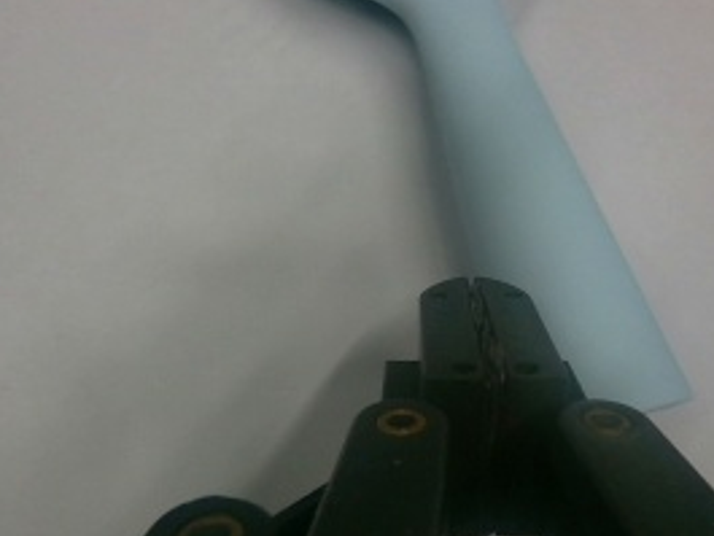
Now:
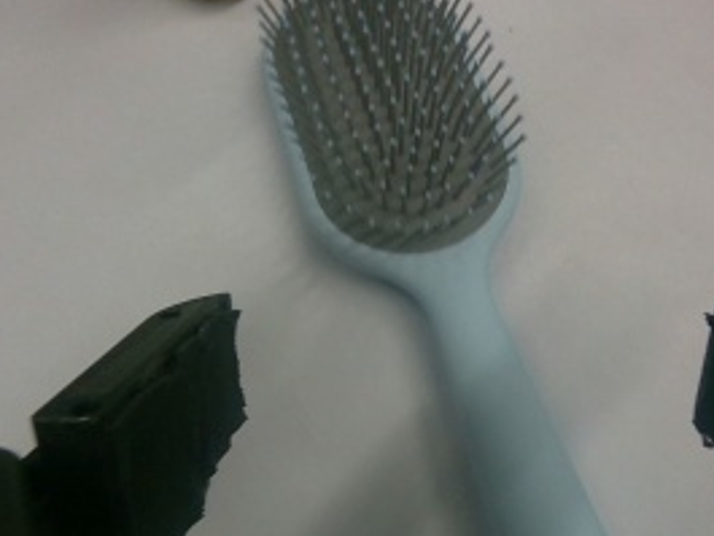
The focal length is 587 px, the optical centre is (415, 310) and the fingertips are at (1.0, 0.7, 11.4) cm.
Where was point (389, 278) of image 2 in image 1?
out of view
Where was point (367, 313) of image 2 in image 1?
[353, 56]
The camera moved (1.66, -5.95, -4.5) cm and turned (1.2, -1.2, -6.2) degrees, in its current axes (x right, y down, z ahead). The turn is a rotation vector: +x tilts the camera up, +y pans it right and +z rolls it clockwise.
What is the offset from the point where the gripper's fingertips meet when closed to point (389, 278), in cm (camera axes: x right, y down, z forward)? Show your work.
Same point in image 1: out of view, so can't triangulate
Estimated depth ≈ 18.0 cm
Right of the camera = (x - centre x) · depth / focal length = (389 - 415) · 18.0 / 587 = -0.8 cm
Down from the camera = (y - centre y) · depth / focal length = (278 - 310) · 18.0 / 587 = -1.0 cm
Offset = (right, down, depth) - fingertips = (-0.8, -1.0, 18.0) - (1.0, 0.7, 11.4) = (-1.8, -1.7, 6.6) cm
Between the fingers? no
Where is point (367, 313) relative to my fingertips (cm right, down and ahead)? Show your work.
Same point in image 1: (353, 56)
Lens distortion: small
With the camera's turn undone = (353, 56) rotated by (-1.2, 1.2, 6.2) degrees = (393, 66)
Disparity in y = 66 - 313 = -247 px
Pixels from centre = 66 - 310 = -244 px
Depth = (focal length · move down - pixels from centre · move ahead) / disparity = (587 · (-5.95) - (-244) · (-4.5)) / (-247) = (-3492.65 - 1098) / (-247) = -4590.65 / (-247) = 18.6 cm
Right of the camera = (x - centre x) · depth / focal length = (367 - 415) · 18.6 / 587 = -1.5 cm
Down from the camera = (y - centre y) · depth / focal length = (313 - 310) · 18.6 / 587 = 0.1 cm
Offset = (right, down, depth) - fingertips = (-1.5, 0.1, 18.6) - (1.0, 0.7, 11.4) = (-2.5, -0.6, 7.2) cm
Between the fingers? no
